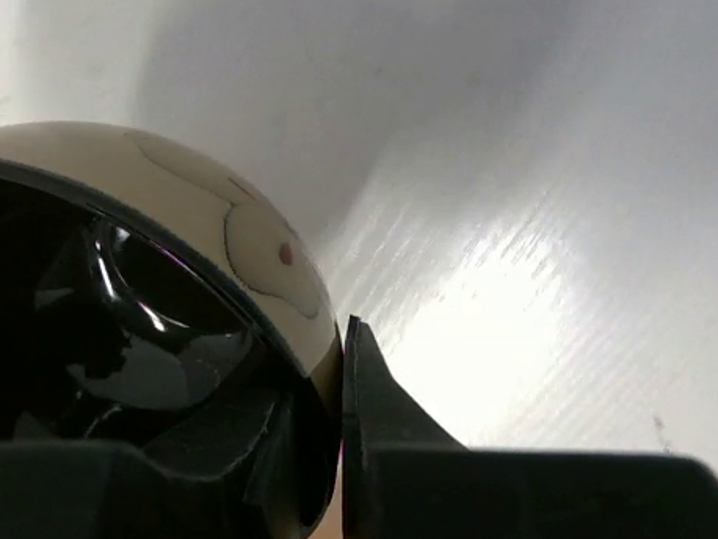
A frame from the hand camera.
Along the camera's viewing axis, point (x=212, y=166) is one hundred twenty millimetres out.
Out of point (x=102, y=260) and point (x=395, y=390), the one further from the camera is point (x=102, y=260).
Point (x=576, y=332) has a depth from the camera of one hundred ninety-two millimetres.
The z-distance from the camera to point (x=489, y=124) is one hundred seventy millimetres.
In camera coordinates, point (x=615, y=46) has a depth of one hundred fifty-six millimetres.
